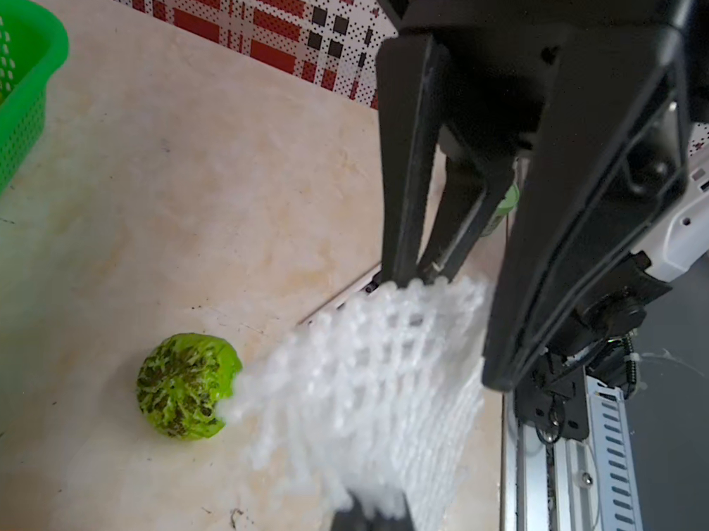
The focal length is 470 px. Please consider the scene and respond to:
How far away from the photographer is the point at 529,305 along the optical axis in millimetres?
110

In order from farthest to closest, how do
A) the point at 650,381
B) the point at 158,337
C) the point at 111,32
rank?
1. the point at 111,32
2. the point at 650,381
3. the point at 158,337

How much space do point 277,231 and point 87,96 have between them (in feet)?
0.84

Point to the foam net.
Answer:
(366,385)

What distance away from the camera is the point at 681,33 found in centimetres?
9.2

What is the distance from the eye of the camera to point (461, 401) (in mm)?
119

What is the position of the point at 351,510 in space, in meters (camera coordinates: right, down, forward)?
(0.000, 0.038, 0.080)

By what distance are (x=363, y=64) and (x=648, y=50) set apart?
61.8 centimetres

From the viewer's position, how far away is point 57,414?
345 mm

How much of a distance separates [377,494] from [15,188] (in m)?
0.48

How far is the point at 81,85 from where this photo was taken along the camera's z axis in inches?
20.69

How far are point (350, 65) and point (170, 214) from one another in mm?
350

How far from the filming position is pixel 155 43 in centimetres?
59.9

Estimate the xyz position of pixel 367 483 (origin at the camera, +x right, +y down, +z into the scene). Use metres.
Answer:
(0.003, 0.034, 0.081)

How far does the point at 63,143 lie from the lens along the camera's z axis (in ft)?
1.56

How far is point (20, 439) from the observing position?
0.33 metres

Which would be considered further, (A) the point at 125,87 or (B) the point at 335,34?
(B) the point at 335,34

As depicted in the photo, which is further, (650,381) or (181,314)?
(650,381)
